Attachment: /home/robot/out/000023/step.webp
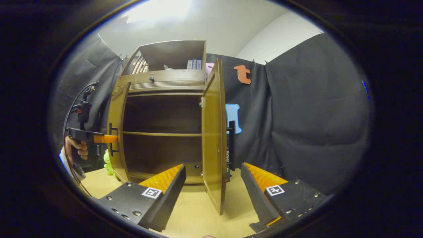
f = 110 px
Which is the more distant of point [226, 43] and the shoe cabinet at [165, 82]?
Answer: Point [226, 43].
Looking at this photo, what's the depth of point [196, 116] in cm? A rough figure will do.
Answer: Approx. 75 centimetres.
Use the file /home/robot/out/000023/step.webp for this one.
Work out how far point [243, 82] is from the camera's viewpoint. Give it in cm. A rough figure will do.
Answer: Approx. 96 centimetres.
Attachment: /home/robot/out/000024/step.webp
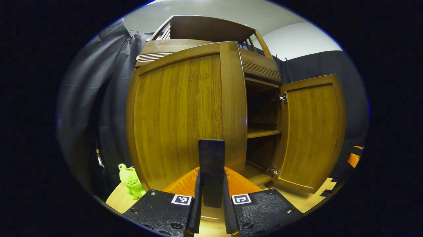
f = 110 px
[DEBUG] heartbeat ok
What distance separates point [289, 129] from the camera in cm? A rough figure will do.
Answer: Approx. 34 centimetres.
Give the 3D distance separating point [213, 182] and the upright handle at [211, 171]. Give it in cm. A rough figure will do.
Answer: Approx. 2 centimetres.
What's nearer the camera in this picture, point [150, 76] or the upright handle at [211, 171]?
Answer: The upright handle at [211, 171].
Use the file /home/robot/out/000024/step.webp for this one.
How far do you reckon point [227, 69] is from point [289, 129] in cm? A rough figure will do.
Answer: Approx. 37 centimetres.
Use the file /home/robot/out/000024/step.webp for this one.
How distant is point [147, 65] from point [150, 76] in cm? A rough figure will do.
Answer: Approx. 4 centimetres.
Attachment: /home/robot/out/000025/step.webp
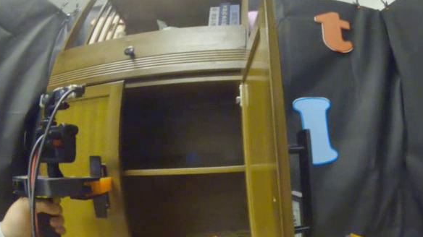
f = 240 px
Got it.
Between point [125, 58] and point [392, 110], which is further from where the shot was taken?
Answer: Point [392, 110].
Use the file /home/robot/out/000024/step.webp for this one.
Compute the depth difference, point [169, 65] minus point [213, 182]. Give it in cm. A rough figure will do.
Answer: Approx. 6 centimetres.
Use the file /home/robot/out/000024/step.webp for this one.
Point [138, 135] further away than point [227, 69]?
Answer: Yes.
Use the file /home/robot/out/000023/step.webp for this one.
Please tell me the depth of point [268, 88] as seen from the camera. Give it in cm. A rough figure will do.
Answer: Approx. 97 centimetres.
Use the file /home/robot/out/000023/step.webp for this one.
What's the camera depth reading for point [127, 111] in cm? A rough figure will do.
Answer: Approx. 52 centimetres.
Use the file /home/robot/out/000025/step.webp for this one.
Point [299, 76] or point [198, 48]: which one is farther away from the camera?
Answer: Point [299, 76].
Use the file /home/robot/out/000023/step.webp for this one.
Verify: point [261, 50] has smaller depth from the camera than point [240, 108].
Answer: No.
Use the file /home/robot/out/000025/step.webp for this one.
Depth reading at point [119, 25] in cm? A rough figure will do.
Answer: Approx. 94 centimetres.
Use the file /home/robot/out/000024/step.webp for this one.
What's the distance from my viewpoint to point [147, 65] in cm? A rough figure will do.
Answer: Approx. 18 centimetres.
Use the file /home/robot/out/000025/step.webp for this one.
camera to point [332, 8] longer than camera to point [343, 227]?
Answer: Yes.
